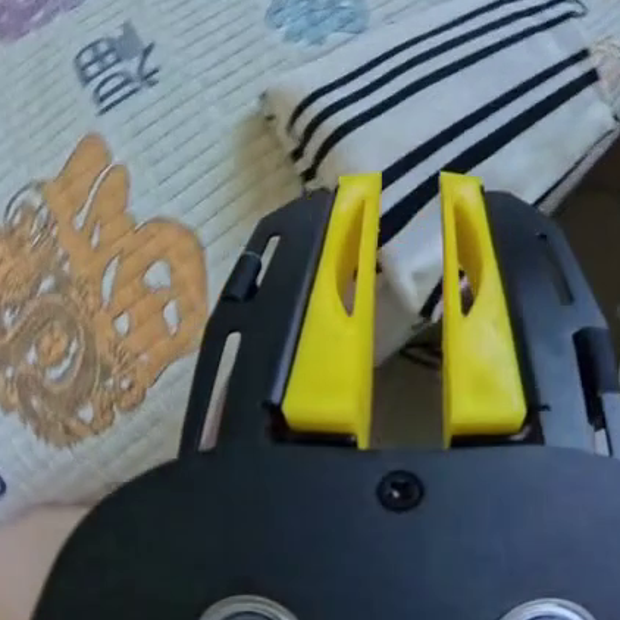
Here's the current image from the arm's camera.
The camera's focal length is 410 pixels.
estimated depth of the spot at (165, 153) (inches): 10.8
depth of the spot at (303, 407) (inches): 2.9
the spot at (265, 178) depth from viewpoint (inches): 11.1
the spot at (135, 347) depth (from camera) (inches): 10.9
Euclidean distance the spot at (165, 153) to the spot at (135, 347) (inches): 5.2
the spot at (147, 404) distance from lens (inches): 11.0
